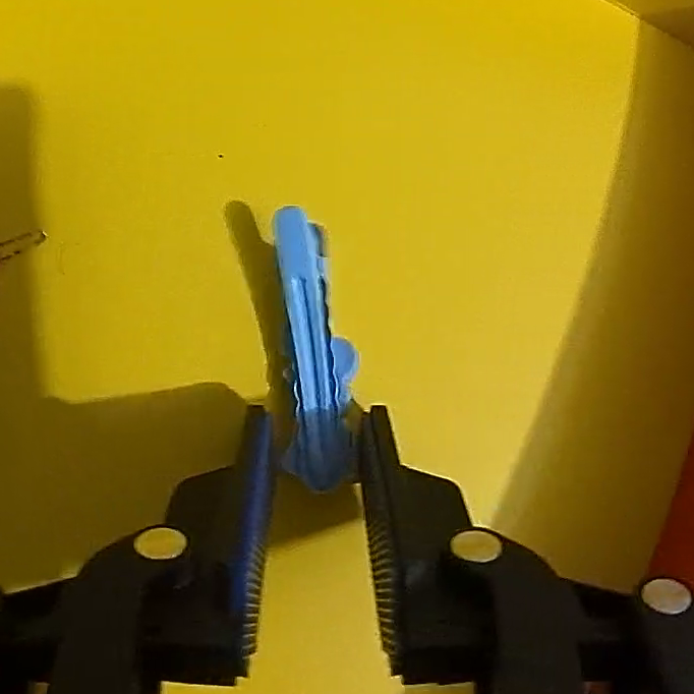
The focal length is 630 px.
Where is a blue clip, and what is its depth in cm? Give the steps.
Position in the image: (321, 362)
Edge pixels: (313, 226), (323, 491)
Size in the image = √((323 − 313)² + (491 − 226)²) = 265 px
True size ≈ 5.5 cm
Depth = focal length × true size ÷ size in the image = 630 × 5.5 ÷ 265 = 13.1 cm
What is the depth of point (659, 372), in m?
0.136
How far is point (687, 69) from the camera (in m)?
0.168
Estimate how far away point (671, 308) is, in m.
0.142
